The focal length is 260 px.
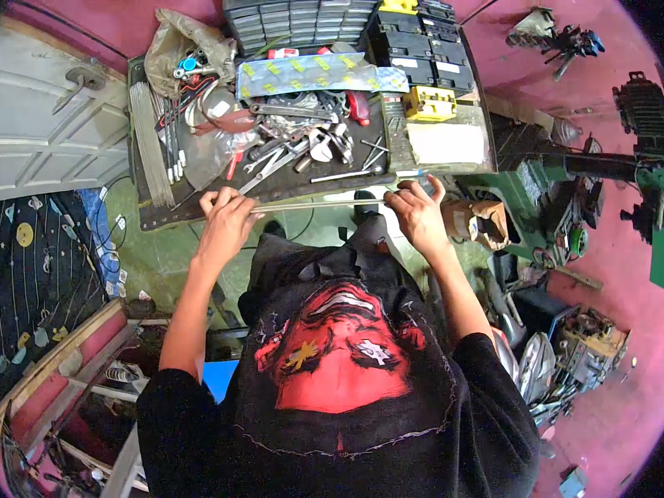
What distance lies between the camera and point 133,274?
123.6cm

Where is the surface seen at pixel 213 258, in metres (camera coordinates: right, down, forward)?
(-0.195, 0.015, 0.390)

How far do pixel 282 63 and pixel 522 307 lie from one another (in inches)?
81.75

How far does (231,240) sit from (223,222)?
33 mm

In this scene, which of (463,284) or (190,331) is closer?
(190,331)

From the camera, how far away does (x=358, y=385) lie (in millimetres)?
218

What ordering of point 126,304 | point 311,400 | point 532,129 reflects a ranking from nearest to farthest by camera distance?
point 311,400 < point 532,129 < point 126,304

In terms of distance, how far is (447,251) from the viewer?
41.6cm

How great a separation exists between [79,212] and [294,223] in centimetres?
143.4

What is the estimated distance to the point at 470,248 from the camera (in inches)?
58.90

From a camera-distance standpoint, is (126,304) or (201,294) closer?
(201,294)

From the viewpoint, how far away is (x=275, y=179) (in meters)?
0.55

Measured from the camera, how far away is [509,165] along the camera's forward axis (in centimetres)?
89.9

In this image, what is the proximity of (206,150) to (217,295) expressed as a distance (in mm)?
1063

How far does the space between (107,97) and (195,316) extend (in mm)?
694

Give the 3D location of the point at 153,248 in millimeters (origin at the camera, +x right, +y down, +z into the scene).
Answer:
(-1046, -2, 1245)

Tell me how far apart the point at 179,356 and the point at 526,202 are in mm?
1375

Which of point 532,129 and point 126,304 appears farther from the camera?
point 126,304

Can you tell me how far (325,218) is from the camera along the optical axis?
1.34 meters

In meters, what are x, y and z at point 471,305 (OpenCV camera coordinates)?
(0.243, 0.097, 0.389)

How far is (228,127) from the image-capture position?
44.9 centimetres

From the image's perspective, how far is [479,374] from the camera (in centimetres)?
30.2

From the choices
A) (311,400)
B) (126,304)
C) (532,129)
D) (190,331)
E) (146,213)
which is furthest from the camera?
(126,304)
